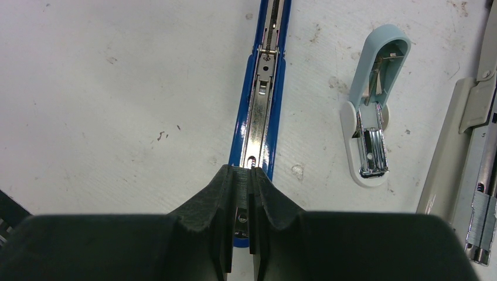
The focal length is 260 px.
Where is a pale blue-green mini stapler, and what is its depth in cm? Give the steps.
Location: (364, 116)
Edge pixels: (357, 183), (384, 25)
Apparent size = √((384 - 357)² + (183 - 25)²) = 160 px
Actual size ≈ 11.0 cm
Distance = focal length × actual size / apparent size = 260 × 11.0 / 160 = 17.9 cm
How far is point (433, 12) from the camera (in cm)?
22.4
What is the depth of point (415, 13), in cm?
22.4
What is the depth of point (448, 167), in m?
0.191
